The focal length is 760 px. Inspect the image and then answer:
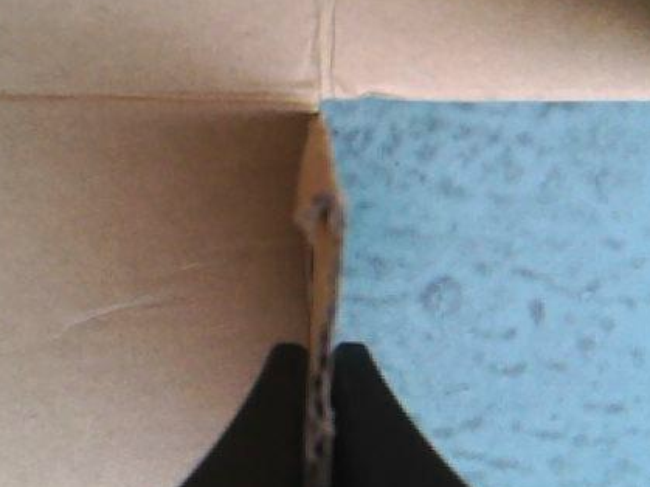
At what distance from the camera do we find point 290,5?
0.144 m

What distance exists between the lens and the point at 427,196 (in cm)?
16.1

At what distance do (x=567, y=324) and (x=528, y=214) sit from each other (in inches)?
1.14

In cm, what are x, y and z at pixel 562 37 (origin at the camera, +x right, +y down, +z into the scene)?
(4.9, -4.3, 15.9)

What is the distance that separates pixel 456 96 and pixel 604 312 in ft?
0.209

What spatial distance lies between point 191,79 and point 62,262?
0.043 meters

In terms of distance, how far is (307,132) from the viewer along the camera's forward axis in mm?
151

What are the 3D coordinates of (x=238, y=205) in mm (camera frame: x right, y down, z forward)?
(-17, -8, 152)

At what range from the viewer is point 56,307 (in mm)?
149

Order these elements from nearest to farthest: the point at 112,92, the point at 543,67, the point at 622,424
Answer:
1. the point at 112,92
2. the point at 543,67
3. the point at 622,424

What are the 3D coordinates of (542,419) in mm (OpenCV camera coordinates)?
(51, 41, 184)

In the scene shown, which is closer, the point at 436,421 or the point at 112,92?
the point at 112,92

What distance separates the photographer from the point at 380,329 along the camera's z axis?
0.166 meters

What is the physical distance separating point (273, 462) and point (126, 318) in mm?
76

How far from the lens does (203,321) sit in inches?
6.18

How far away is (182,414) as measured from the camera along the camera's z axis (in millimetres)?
161

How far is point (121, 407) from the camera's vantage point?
0.158 metres

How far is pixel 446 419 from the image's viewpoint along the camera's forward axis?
0.177 m

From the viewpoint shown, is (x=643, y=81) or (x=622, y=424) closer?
(x=643, y=81)

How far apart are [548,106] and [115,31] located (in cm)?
9.0

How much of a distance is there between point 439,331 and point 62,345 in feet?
0.259

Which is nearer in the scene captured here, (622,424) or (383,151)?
(383,151)

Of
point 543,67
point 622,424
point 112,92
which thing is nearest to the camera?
point 112,92
